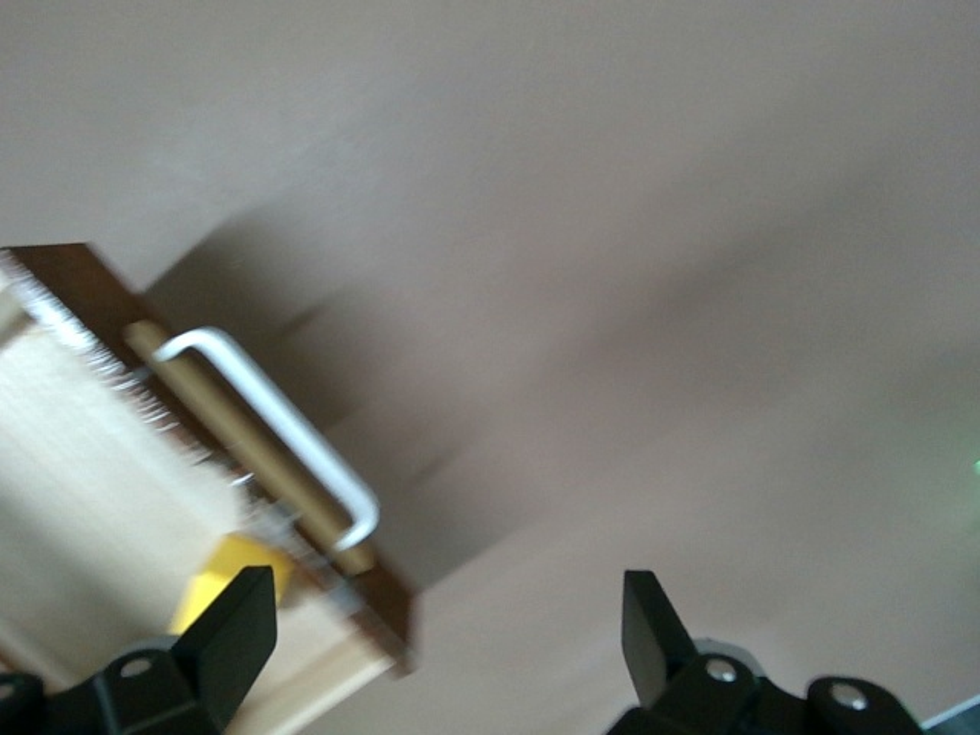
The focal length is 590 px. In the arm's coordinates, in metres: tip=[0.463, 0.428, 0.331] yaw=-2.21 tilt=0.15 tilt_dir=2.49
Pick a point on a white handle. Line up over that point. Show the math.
White handle: at (209, 340)
Spot straight below the gripper: (477, 332)
Gap right in the image ≈ -0.156 m
Gap up in the image ≈ 0.026 m
Image right, in the arm's axes = (cos(yaw), sin(yaw)) = (cos(-2.21), sin(-2.21)) = (-0.597, -0.803)
Image up, in the arm's axes = (-sin(yaw), cos(yaw)) = (0.803, -0.597)
Move = gap right × image right + gap up × image up = -0.156 × (-0.597, -0.803) + 0.026 × (0.803, -0.597) = (0.114, 0.110) m
Goal = tip + move = (0.463, 0.428) + (0.114, 0.110) = (0.577, 0.538) m
Length of the move = √(0.114² + 0.110²) = 0.158 m
Lined up to begin with (within 0.02 m)? 0.158 ≥ 0.02, so no
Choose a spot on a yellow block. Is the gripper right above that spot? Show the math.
Yellow block: at (239, 552)
Spot straight below the gripper: (477, 332)
Gap right in the image ≈ -0.161 m
Gap up in the image ≈ -0.124 m
Image right, in the arm's axes = (cos(yaw), sin(yaw)) = (cos(-2.21), sin(-2.21)) = (-0.597, -0.803)
Image up, in the arm's axes = (-sin(yaw), cos(yaw)) = (0.803, -0.597)
Move = gap right × image right + gap up × image up = -0.161 × (-0.597, -0.803) + (-0.124) × (0.803, -0.597) = (-0.003, 0.203) m
Goal = tip + move = (0.463, 0.428) + (-0.003, 0.203) = (0.460, 0.631) m
Length of the move = √((-0.003)² + 0.203²) = 0.203 m
Lined up (within 0.02 m)? 0.203 ≥ 0.02, so no
